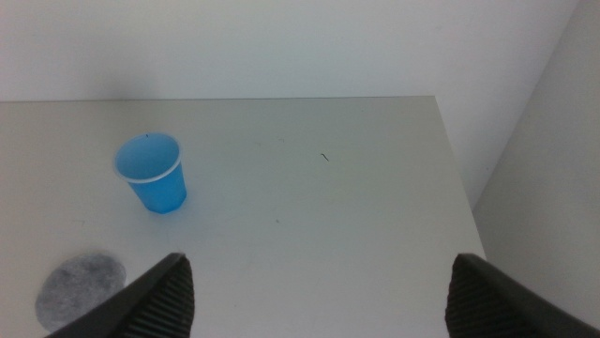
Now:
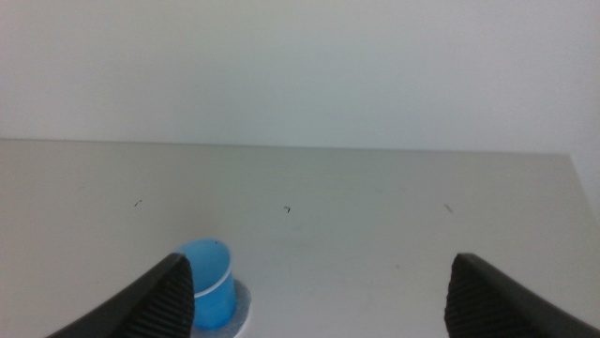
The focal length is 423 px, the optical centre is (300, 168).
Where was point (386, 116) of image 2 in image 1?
[262, 62]
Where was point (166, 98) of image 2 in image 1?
[4, 54]
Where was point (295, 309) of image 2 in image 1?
hidden
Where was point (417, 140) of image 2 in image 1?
[296, 83]
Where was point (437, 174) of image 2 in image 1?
[316, 118]
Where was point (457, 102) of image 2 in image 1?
[330, 44]
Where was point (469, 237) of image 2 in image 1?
[344, 181]
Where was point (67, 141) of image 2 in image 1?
out of view
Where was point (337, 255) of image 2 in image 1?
[220, 216]
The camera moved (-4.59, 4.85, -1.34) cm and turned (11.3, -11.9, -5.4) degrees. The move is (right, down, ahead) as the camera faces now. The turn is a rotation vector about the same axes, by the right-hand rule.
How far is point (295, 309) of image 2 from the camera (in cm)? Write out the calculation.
In image 1: hidden, so can't triangulate
Depth ≈ 46.2 cm
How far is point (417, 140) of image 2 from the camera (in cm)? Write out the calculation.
In image 1: (296, 83)
Lens distortion: small
Corrected for the turn = (296, 83) rotated by (-11.3, 11.9, 5.4) degrees = (388, 171)
Parallax in y = 171 − 140 = 31 px
Pixels from centre = 171 − 168 = 3 px
Depth = (focal length × move down − pixels from centre × move ahead) / parallax = (423 × 4.85 − 3 × (-1.34)) / 31 = (2051.55 − (-4.02)) / 31 = 2055.57 / 31 = 66.3 cm
